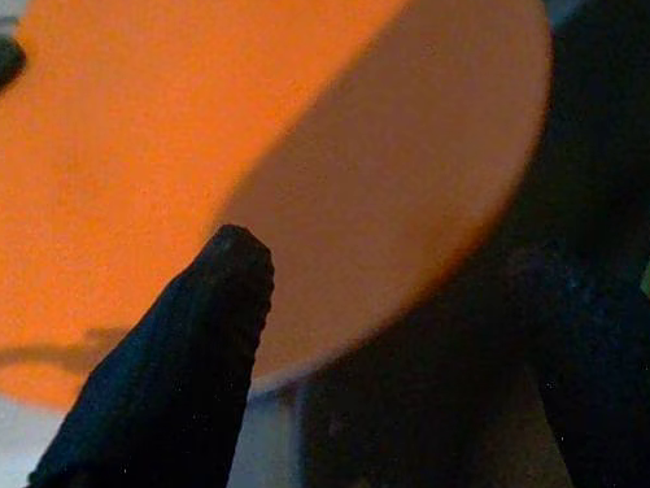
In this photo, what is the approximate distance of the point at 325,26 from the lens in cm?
20.4

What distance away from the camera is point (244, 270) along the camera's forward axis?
0.299 ft

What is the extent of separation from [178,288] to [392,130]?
0.111 m

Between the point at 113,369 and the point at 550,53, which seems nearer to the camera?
the point at 113,369

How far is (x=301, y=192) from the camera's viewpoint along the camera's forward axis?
0.575ft

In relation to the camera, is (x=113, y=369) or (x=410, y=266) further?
(x=410, y=266)

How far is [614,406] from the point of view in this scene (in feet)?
0.218

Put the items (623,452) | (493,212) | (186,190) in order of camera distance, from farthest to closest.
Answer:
(186,190) → (493,212) → (623,452)

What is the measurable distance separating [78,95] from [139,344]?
0.692ft

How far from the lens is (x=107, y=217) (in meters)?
0.206

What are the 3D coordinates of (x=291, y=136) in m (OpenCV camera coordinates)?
(-0.012, -0.038, 0.187)

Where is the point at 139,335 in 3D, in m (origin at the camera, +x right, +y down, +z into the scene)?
(-0.025, 0.012, 0.073)

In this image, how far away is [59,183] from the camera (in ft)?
0.744

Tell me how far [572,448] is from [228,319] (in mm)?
54

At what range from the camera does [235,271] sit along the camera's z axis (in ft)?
0.291

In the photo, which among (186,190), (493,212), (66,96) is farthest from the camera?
(66,96)

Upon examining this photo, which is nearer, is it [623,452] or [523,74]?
[623,452]

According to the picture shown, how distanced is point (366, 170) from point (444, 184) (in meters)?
0.027

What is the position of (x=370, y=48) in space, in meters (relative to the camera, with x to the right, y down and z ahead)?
(0.017, -0.073, 0.192)

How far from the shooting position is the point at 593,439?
0.230ft

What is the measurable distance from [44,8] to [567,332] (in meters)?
0.283

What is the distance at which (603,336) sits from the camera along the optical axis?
0.069 m

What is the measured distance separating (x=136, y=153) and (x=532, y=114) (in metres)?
0.150
